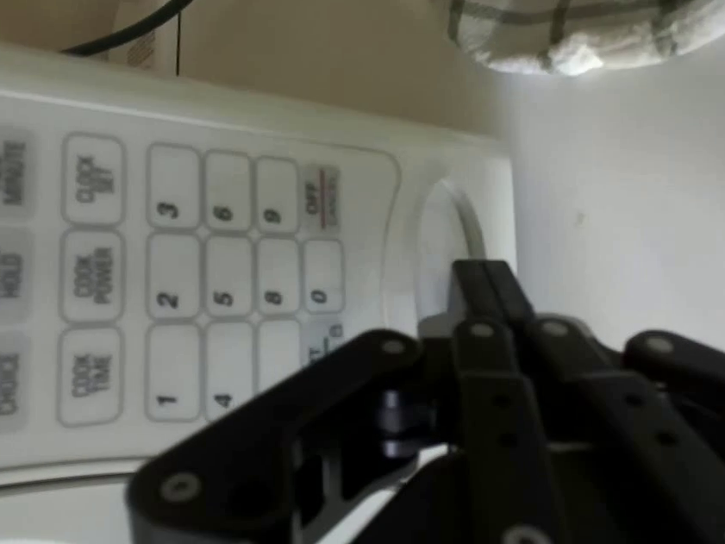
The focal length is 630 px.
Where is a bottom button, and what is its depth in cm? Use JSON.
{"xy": [91, 383], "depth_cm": 12.2}
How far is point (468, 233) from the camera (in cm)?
18.5
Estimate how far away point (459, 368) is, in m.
0.109
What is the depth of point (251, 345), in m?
0.142
